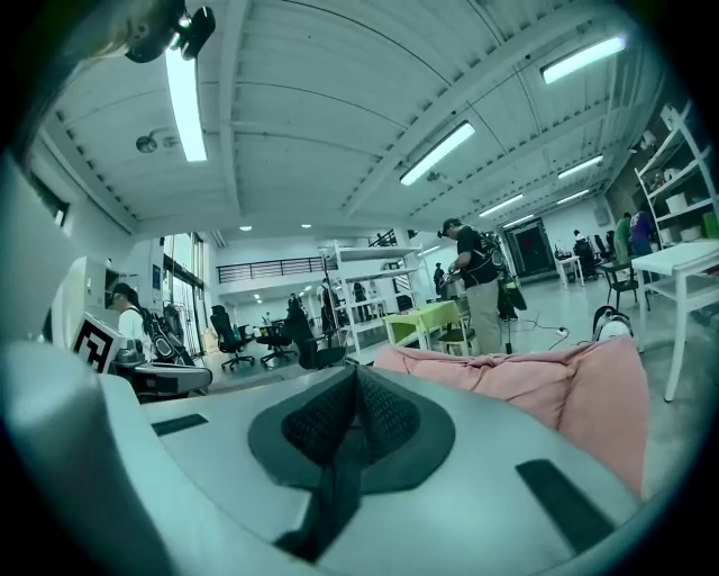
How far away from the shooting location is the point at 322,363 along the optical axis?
1.96 metres

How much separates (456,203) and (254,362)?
5810 millimetres

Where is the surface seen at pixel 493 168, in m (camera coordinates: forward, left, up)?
(2.335, -2.559, 2.235)

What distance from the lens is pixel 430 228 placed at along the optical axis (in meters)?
4.61

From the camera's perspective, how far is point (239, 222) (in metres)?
2.31

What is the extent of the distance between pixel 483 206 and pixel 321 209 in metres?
4.53

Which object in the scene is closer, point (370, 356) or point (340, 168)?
point (340, 168)

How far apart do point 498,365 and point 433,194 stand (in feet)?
12.69

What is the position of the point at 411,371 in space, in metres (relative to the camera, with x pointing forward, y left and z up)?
(0.451, -0.153, -0.251)

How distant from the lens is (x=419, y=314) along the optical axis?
1719 millimetres

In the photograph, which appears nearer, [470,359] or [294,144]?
[470,359]

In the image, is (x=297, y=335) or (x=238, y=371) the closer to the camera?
(x=297, y=335)

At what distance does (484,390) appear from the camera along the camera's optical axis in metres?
0.27

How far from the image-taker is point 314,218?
3.04 meters

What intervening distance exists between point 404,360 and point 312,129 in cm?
223.1

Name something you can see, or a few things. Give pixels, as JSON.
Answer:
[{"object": "plain strap", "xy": [325, 495]}]

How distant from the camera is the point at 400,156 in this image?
1.88 m

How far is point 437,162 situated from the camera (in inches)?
90.16
